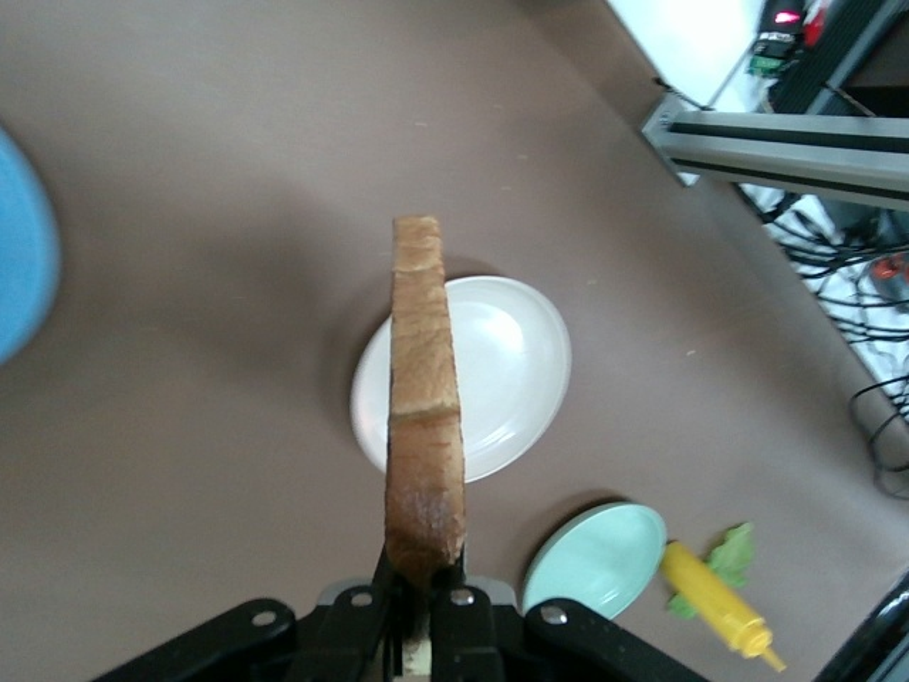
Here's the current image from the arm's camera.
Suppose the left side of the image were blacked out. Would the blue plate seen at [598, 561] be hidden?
No
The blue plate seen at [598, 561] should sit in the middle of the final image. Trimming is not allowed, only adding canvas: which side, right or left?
Right
